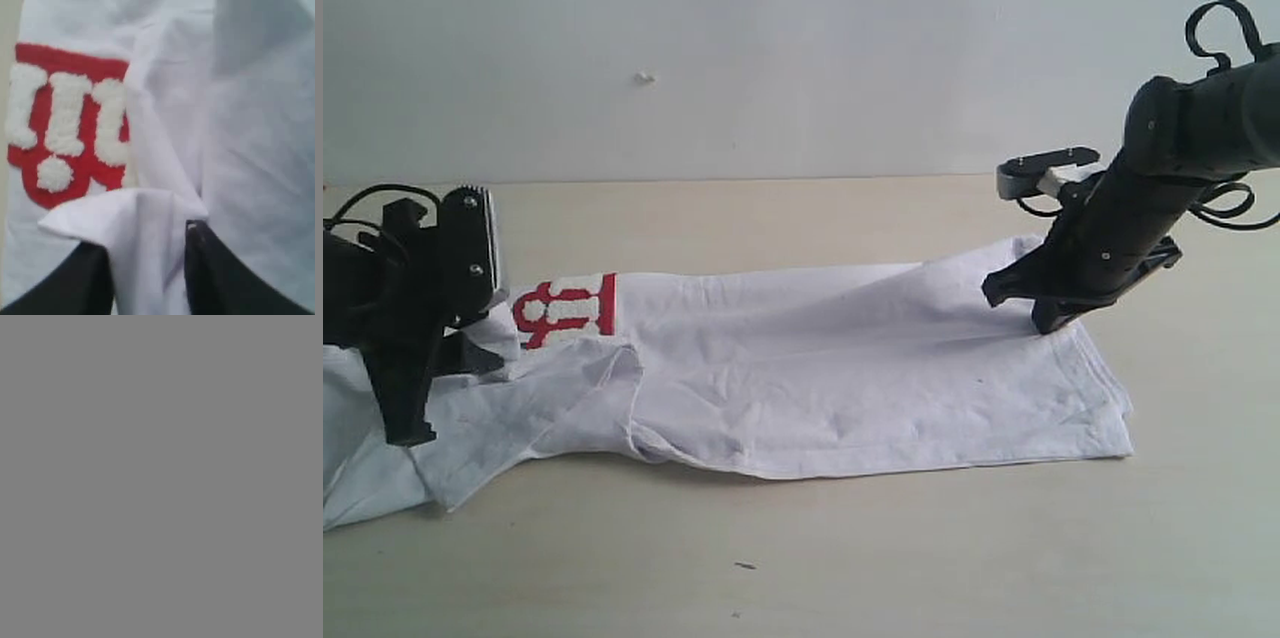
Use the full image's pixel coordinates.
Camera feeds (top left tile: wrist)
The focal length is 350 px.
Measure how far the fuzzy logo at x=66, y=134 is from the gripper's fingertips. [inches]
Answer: 3.7
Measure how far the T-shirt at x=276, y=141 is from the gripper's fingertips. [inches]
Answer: 2.3
